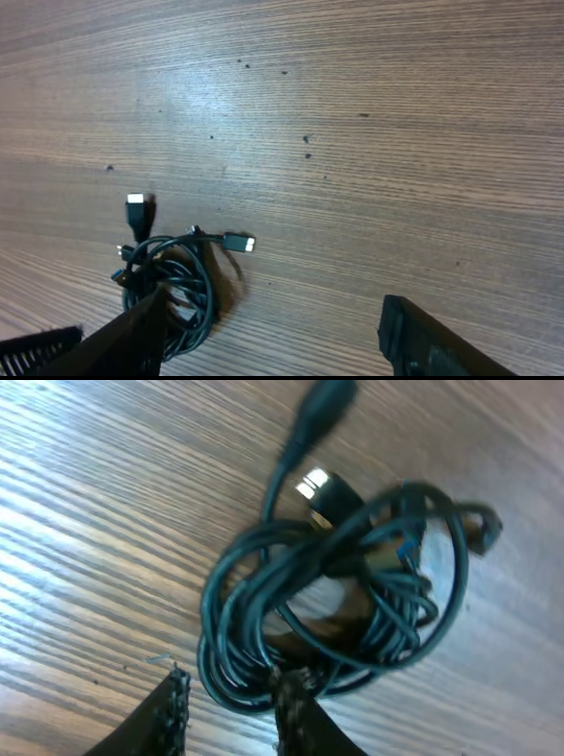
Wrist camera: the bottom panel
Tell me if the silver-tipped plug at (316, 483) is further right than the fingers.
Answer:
Yes
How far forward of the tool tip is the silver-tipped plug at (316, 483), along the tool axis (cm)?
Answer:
About 9.4 cm.
